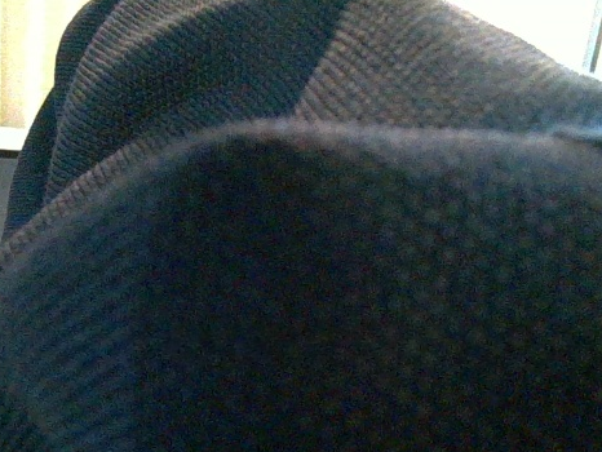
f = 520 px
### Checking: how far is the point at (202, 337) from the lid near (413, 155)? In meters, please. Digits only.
Lid not visible

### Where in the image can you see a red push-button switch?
Not in view

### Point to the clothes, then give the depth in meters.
(376, 327), 0.058m

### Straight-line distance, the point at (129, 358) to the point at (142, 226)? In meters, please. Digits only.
0.016

